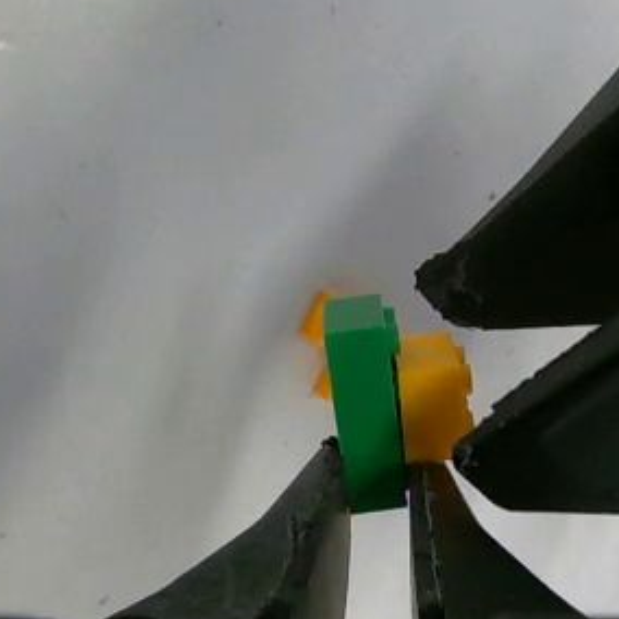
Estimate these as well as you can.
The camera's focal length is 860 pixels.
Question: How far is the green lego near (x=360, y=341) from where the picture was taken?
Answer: It's 0.127 meters away.

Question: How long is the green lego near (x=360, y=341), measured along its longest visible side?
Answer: 0.034 meters.

